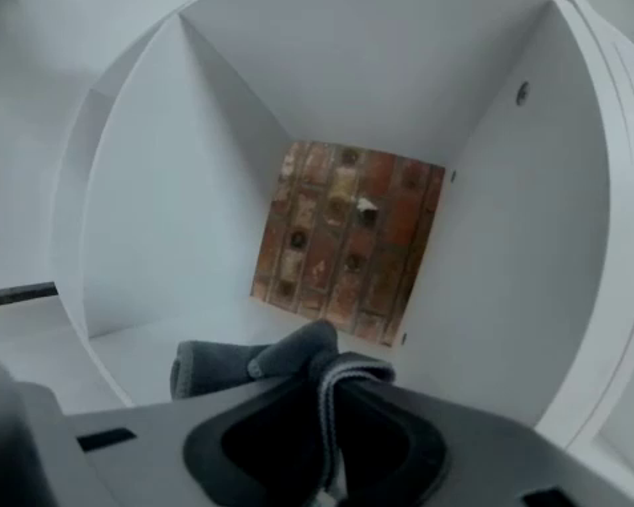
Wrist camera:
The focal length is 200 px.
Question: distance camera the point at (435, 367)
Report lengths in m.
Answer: 0.095

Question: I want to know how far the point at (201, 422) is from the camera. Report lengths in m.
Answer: 0.048

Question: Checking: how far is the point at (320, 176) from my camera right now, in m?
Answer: 0.371

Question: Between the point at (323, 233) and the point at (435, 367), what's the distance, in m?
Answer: 0.296

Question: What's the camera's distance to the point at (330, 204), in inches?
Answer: 14.4

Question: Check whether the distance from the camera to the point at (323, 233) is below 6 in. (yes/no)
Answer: no

